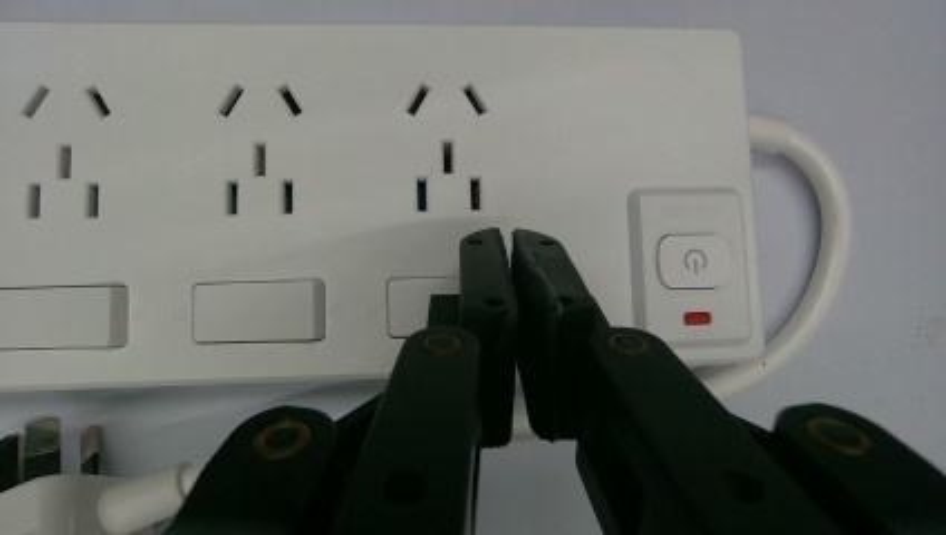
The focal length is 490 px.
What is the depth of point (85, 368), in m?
0.107
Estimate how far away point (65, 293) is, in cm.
10.7
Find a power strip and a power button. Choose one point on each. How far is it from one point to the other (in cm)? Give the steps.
Power strip: pixel (255, 170), depth: about 11.3 cm
Power button: pixel (694, 255), depth: about 11.6 cm
Gap across the image: about 10.6 cm
Depth gap = 11.6 - 11.3 = 0.3 cm
Total distance = sqrt(gap across the image^2 + depth gap^2) = sqrt(10.6^2 + 0.3^2) = 10.6 cm
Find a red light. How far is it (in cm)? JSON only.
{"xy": [694, 317], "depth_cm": 11.5}
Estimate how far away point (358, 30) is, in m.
0.116
